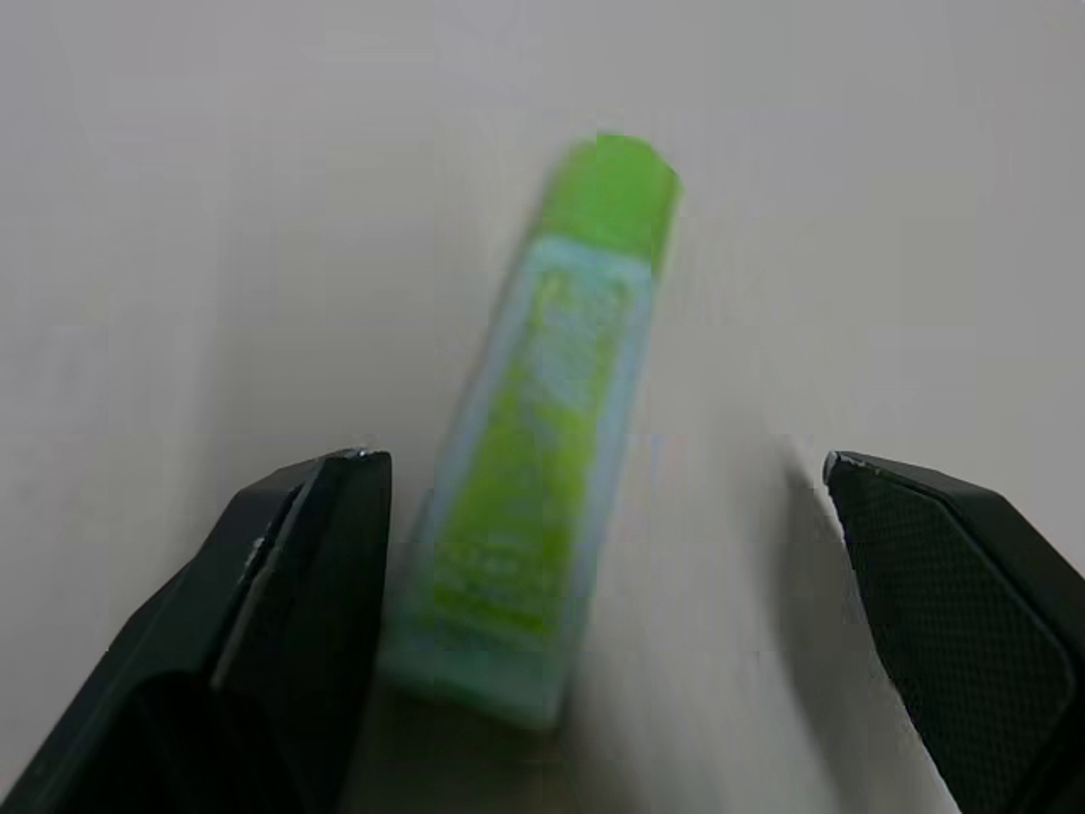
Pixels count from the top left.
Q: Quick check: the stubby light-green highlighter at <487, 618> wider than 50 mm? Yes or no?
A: no
